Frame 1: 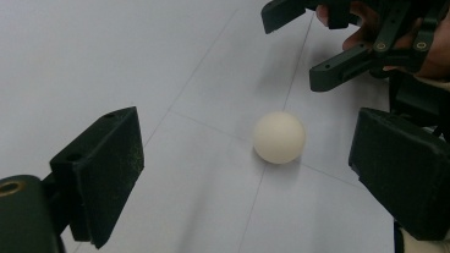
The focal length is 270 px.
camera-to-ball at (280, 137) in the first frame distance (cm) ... 19.0
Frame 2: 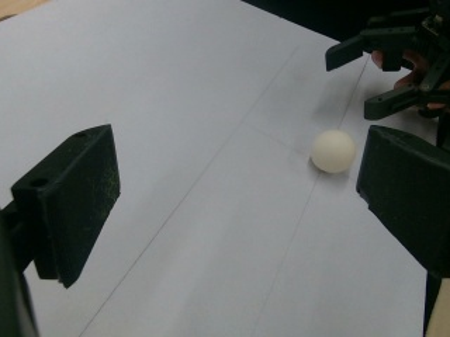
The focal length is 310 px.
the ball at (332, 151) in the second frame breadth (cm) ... 4.0
